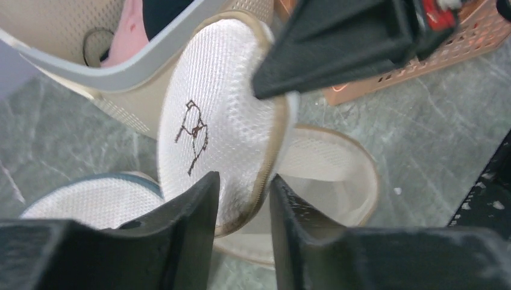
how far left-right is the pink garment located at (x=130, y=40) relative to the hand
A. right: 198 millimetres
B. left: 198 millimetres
B.
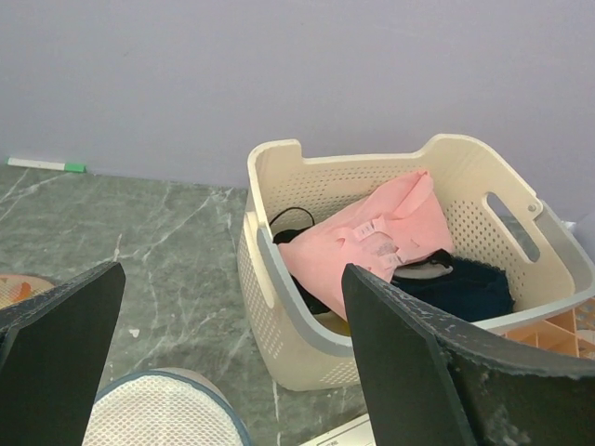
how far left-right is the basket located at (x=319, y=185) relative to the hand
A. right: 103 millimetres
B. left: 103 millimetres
A.
